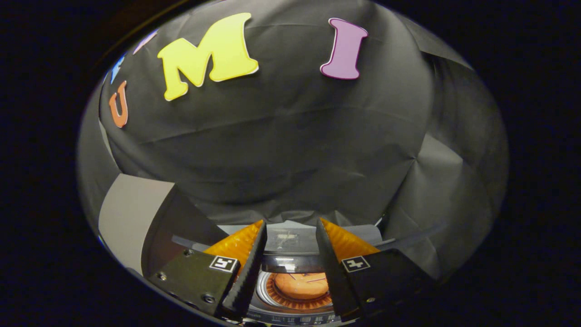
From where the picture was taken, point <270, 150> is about 22.4 inches away.
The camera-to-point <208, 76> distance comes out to 11.0 inches.
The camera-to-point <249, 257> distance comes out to 3.0 inches.
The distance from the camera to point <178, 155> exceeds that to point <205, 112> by 4.7 inches.
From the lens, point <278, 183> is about 29.0 inches away.
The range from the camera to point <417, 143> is 16.8 inches.
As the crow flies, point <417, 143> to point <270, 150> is 24.2 inches.
